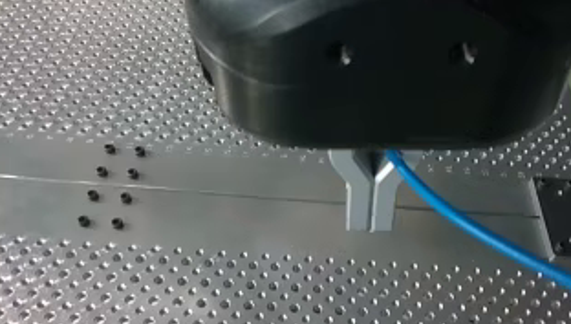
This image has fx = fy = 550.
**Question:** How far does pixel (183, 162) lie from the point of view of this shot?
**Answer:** 583 mm

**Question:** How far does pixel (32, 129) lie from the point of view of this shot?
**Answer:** 604 mm

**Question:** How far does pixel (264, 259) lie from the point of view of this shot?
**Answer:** 515 mm

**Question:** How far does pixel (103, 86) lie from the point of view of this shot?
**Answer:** 650 mm

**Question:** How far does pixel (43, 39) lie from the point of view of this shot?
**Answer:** 700 mm

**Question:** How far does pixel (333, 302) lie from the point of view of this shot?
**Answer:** 482 mm

